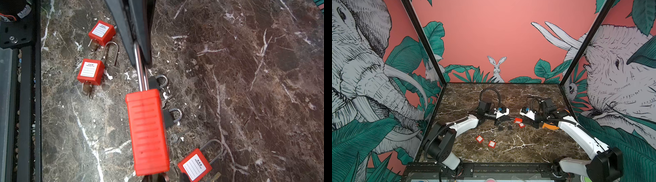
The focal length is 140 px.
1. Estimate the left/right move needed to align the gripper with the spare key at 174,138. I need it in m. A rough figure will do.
0.02 metres to the right, approximately.
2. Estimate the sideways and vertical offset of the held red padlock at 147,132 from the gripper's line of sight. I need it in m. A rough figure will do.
Move 0.01 metres to the left and 0.04 metres up to align with the held red padlock at 147,132.
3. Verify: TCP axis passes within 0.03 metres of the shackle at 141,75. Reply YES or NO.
NO
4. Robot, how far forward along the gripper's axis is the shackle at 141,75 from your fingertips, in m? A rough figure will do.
I'd say 0.03 metres.
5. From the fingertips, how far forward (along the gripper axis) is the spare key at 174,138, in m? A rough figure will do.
Approx. 0.14 metres.
